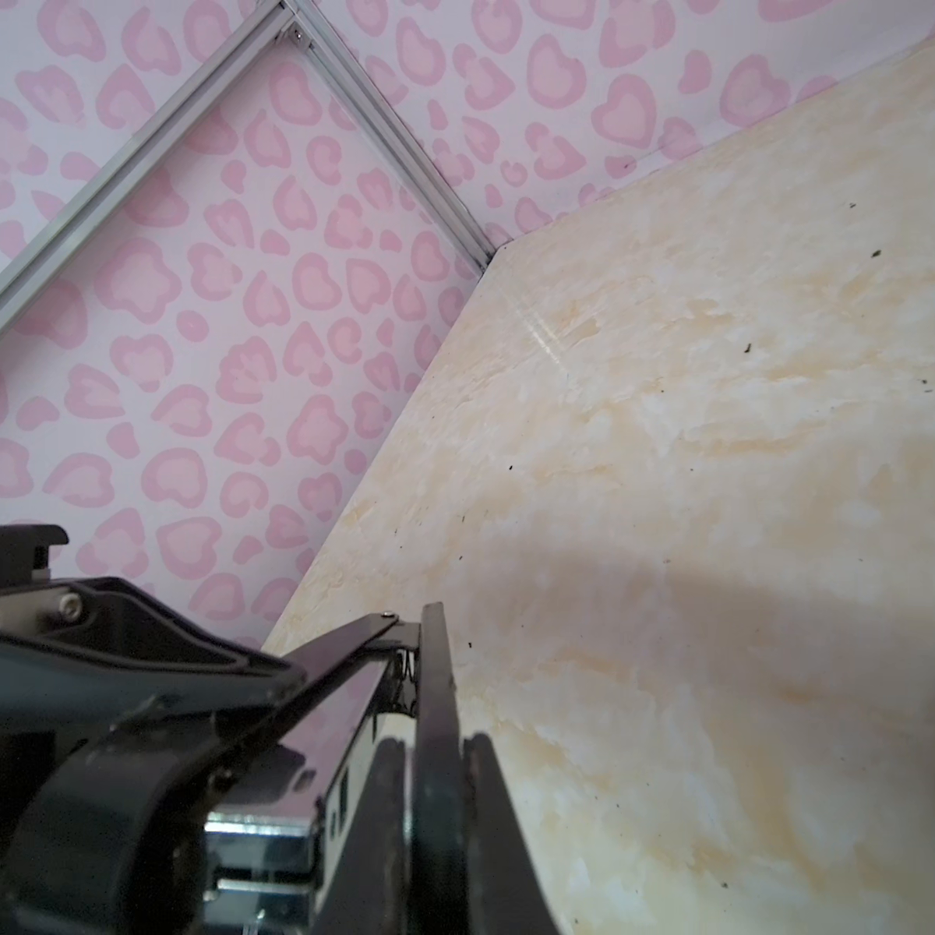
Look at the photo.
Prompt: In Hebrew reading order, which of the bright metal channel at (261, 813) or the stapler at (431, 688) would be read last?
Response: the bright metal channel

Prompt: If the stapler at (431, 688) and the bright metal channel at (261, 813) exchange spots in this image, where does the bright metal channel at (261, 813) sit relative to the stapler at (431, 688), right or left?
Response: right

